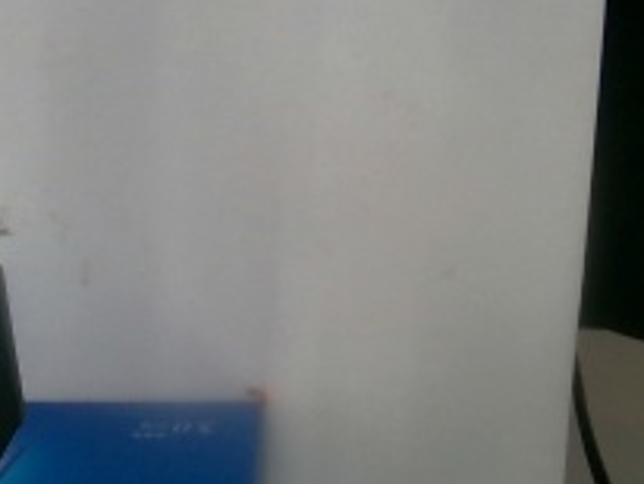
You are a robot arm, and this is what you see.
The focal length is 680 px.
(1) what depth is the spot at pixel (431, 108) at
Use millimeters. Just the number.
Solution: 291
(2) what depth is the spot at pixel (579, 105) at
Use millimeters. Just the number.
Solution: 295
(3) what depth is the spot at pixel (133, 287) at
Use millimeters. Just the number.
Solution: 298
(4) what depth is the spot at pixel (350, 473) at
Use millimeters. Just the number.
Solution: 317
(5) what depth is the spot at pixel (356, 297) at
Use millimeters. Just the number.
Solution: 303
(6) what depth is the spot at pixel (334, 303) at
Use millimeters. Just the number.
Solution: 303
